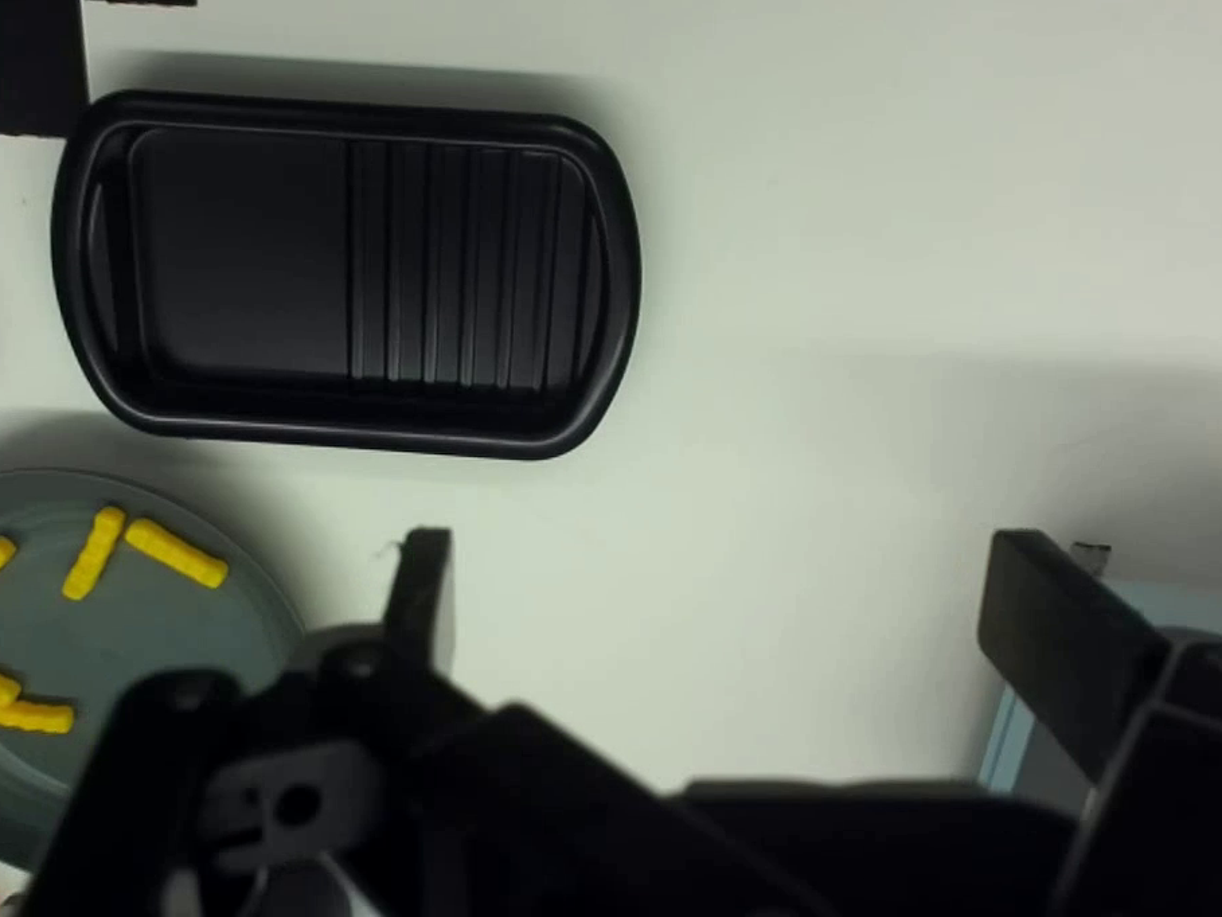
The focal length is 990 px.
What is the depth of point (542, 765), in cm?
9.1
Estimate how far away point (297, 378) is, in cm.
48.0
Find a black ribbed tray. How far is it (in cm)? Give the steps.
Pixel: (350, 269)
Endpoints: (55, 256), (637, 293)
Span in the image = sqrt((637 - 55)^2 + (293 - 256)^2) = 583 px
True span ≈ 26.0 cm
Distance from the camera = focal length * true span / span in the image = 990 * 26.0 / 583 = 44.2 cm
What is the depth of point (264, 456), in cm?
49.7
